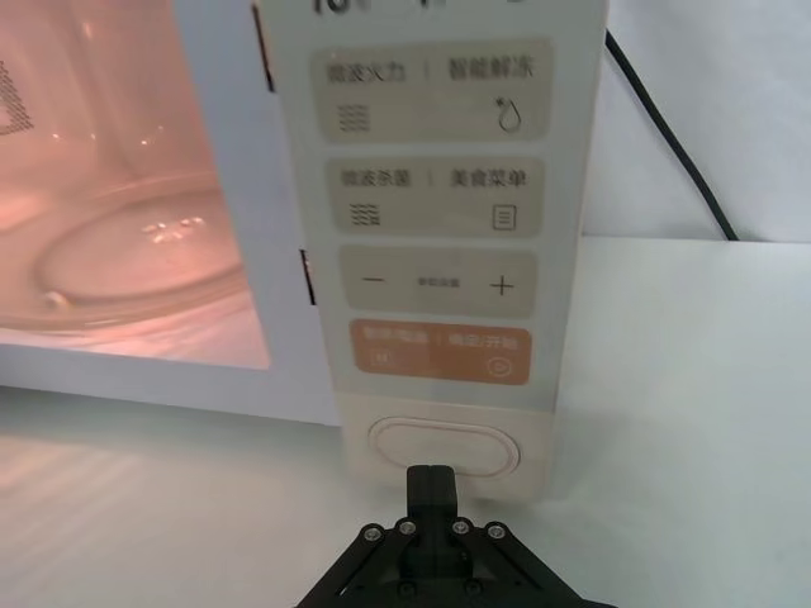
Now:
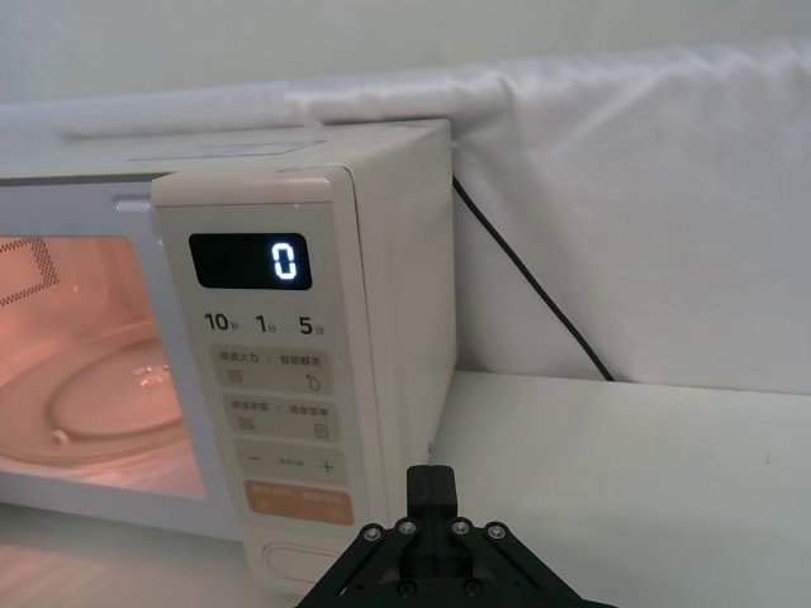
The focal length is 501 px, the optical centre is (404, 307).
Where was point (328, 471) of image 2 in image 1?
[503, 294]
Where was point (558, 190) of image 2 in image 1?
out of view
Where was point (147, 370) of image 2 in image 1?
[160, 227]
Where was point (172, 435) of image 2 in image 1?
[207, 294]
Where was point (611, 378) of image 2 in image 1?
[734, 236]
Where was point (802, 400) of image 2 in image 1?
out of view
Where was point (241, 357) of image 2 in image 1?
[370, 74]
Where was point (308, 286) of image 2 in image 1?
out of view
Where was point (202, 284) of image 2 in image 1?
out of view
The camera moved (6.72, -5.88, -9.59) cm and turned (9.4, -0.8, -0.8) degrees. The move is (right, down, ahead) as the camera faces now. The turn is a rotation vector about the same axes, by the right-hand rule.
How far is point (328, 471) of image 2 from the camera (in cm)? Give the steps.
Same point in image 1: (503, 294)
Lens distortion: small
Without the rotation = (503, 294) rotated by (-9.4, 0.8, 0.8) degrees = (511, 378)
Disparity in x = 511 − 328 = 183 px
Pixels from centre = 511 − 404 = 107 px
Depth = (focal length × move right − pixels from centre × move ahead) / disparity = (501 × 6.72 − 107 × (-9.59)) / 183 = (3366.72 − (-1026.13)) / 183 = 4392.85 / 183 = 24.0 cm
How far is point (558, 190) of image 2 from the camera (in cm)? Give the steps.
Same point in image 1: out of view, so can't triangulate
Depth by eye ≈ 43.2 cm
